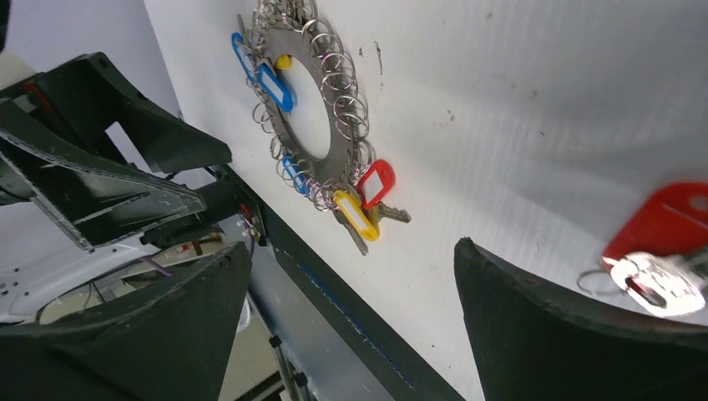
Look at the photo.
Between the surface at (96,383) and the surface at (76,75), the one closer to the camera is the surface at (96,383).
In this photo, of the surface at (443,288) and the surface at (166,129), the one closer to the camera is the surface at (443,288).
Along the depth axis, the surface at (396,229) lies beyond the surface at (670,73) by 152 millimetres.
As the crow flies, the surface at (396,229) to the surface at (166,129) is 194 millimetres.
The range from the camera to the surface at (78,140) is 254 millimetres.
